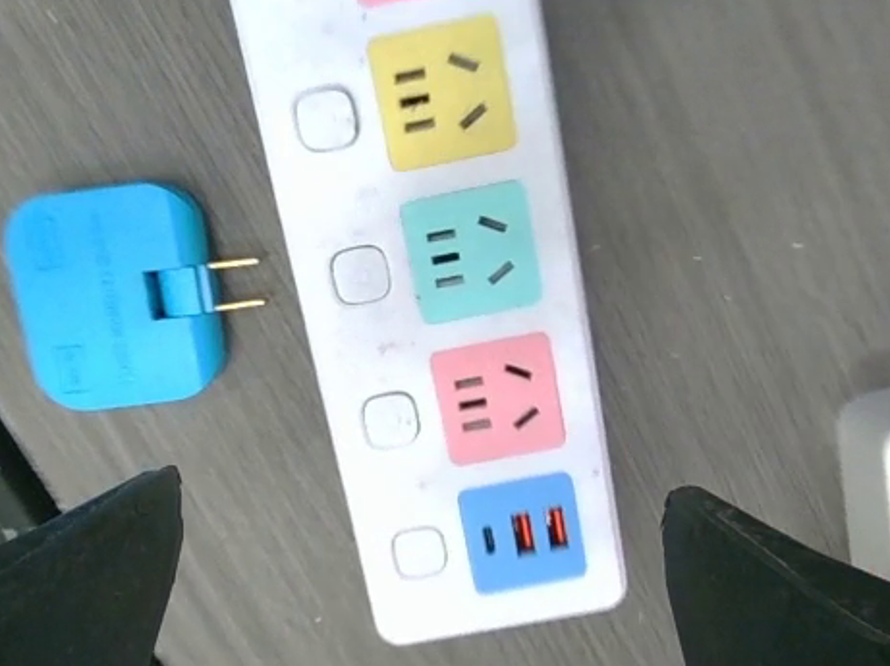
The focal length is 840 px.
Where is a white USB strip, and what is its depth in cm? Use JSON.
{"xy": [387, 26], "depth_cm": 21.3}
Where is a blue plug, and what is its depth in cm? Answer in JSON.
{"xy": [120, 307], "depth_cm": 24.7}
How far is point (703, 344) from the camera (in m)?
0.264
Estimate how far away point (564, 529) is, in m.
0.250
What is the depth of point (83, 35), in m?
0.242
